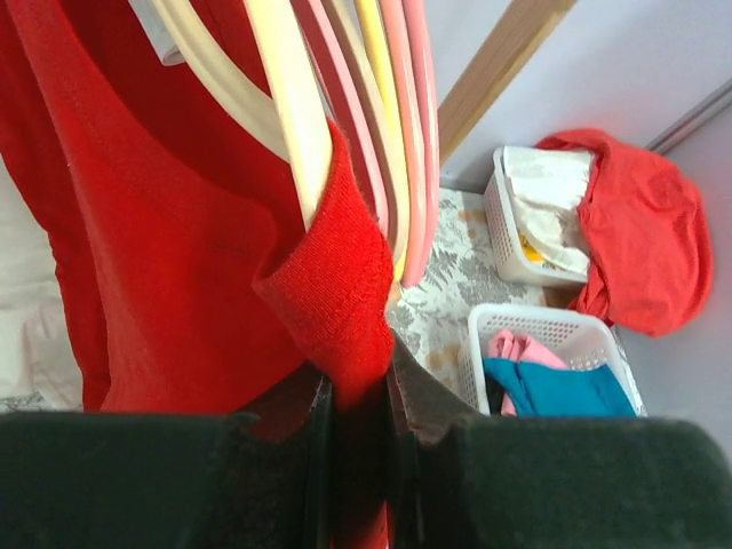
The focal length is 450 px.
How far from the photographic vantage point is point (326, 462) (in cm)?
8.2

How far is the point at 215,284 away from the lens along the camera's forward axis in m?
0.160

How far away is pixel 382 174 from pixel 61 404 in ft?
1.591

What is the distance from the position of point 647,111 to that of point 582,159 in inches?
6.10

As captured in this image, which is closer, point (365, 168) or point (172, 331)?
point (172, 331)

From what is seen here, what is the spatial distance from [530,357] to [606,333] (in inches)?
6.13

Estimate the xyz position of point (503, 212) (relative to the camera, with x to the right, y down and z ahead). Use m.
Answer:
(0.229, -0.116, 0.753)

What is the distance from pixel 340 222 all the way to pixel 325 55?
0.150 m

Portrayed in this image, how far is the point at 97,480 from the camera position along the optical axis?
0.031 metres

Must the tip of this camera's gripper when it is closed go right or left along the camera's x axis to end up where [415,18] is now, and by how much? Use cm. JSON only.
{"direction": "right", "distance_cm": 2.8}

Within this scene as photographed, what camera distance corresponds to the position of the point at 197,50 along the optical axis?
0.337 ft

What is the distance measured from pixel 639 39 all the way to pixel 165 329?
0.782 metres

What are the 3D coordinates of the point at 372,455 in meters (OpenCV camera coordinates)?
(0.001, 0.042, 0.107)

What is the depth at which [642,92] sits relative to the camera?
2.456 feet

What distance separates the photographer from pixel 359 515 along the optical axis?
0.345 ft

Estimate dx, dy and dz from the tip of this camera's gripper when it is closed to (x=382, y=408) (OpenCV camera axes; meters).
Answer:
(0.007, 0.012, -0.044)

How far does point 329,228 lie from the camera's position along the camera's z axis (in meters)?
0.092

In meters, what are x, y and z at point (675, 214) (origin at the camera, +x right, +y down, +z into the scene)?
(0.549, -0.119, 0.787)

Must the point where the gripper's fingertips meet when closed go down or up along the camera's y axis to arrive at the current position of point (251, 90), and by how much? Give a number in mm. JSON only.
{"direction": "up", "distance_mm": 62}

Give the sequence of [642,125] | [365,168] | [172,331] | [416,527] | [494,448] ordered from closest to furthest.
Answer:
1. [494,448]
2. [416,527]
3. [172,331]
4. [365,168]
5. [642,125]

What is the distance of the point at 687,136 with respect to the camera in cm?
82.9

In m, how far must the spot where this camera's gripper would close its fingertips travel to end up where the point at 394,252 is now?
0.100

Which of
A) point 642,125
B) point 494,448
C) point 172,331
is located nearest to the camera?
point 494,448

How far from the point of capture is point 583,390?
65.8 centimetres

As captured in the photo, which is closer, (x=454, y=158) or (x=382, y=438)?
(x=382, y=438)

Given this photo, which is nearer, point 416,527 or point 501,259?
point 416,527

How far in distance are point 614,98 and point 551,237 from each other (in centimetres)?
26.4
